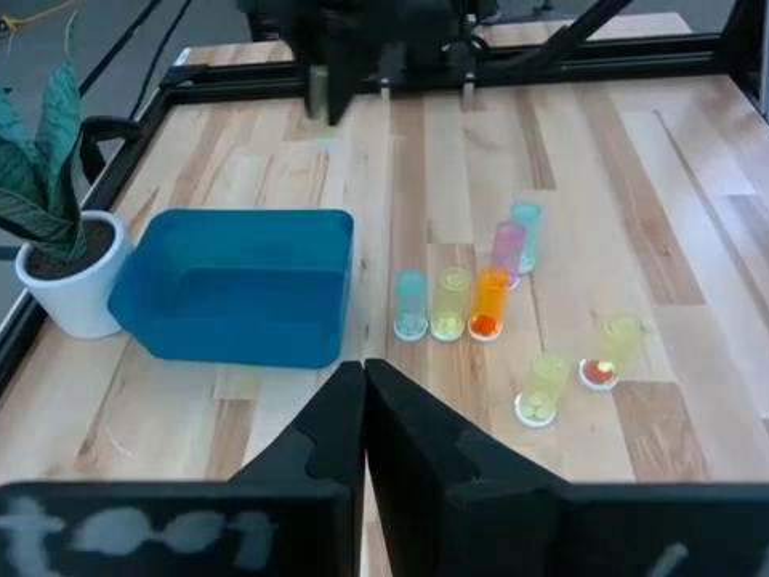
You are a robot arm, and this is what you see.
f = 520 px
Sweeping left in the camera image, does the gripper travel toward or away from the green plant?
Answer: toward
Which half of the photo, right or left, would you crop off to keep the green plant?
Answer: right
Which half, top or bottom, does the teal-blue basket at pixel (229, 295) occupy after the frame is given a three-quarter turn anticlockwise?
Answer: top
